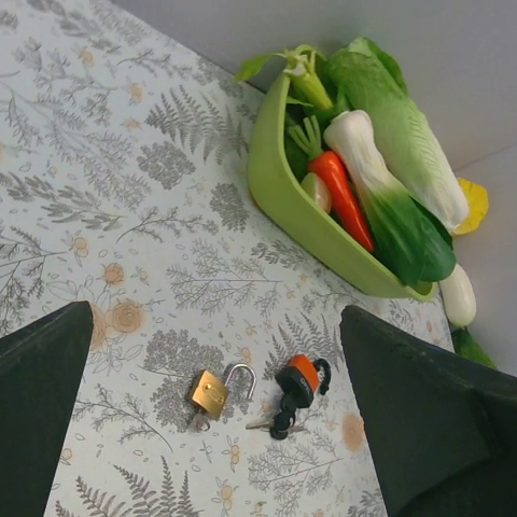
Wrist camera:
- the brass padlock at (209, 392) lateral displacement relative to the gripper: left: 0.008 meters
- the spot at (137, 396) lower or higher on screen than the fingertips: lower
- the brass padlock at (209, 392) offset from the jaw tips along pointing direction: 0.073 meters
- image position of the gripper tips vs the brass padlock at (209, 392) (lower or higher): higher
